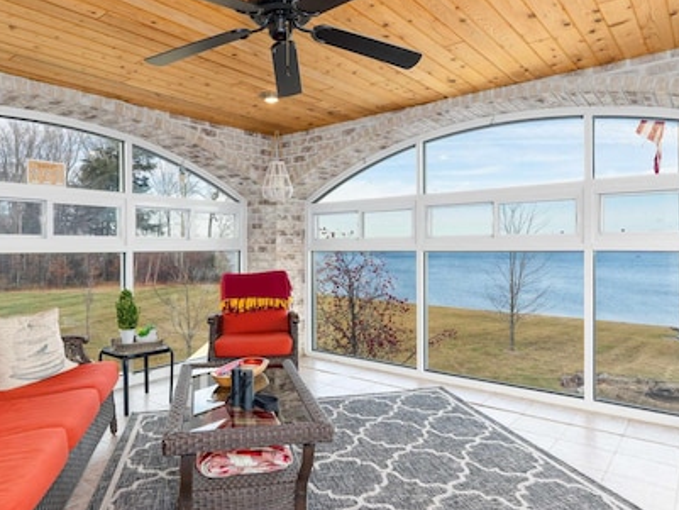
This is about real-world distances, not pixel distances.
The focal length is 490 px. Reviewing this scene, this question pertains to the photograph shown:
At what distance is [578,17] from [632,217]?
1774 millimetres

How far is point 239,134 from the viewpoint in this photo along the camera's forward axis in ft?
17.9

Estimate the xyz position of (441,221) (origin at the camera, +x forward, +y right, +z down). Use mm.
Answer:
(5031, 1022, -347)

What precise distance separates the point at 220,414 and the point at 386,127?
3363mm

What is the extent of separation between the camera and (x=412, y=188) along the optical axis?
5254 millimetres

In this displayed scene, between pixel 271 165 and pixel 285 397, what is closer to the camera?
pixel 285 397

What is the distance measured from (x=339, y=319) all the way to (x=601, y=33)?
3.84 m

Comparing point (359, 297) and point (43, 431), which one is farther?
point (359, 297)

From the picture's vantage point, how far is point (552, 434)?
355cm

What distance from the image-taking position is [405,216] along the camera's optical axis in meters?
5.28

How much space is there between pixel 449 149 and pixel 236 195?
2550 millimetres

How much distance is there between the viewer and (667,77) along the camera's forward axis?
349 centimetres

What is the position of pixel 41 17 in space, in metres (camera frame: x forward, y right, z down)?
(2.71, -1.70, -1.35)

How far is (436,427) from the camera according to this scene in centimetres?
365

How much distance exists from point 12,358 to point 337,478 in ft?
6.70

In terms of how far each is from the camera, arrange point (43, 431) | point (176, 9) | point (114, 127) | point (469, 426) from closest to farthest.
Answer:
point (43, 431) → point (176, 9) → point (469, 426) → point (114, 127)

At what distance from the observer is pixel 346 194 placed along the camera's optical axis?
19.1 feet

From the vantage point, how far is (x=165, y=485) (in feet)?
8.92

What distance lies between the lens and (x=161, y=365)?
194 inches

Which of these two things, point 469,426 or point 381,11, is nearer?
point 381,11

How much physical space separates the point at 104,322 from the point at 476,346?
11.8ft

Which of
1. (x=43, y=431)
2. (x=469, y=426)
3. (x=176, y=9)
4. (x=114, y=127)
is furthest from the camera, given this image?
(x=114, y=127)

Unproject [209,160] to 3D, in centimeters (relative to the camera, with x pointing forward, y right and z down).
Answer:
(529, -144, -104)
